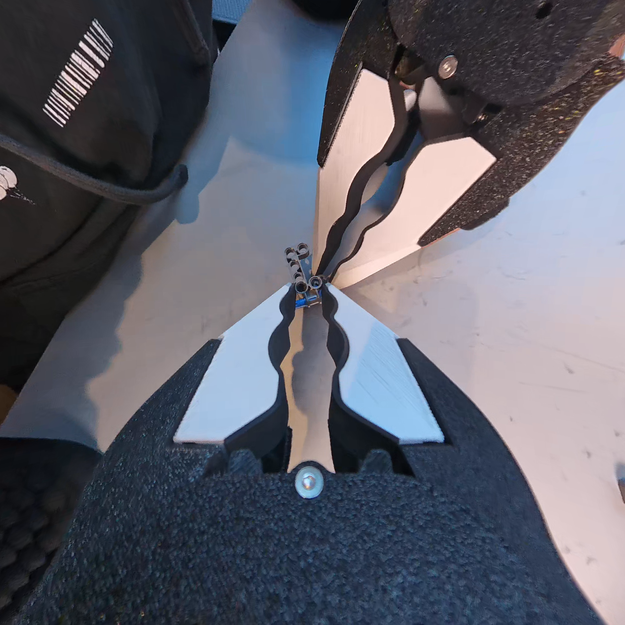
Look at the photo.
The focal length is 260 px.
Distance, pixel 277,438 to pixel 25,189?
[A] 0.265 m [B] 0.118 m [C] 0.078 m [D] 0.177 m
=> [D]
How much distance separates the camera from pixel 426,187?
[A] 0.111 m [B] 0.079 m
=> [A]
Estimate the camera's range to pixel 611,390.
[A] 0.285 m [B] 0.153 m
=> [B]
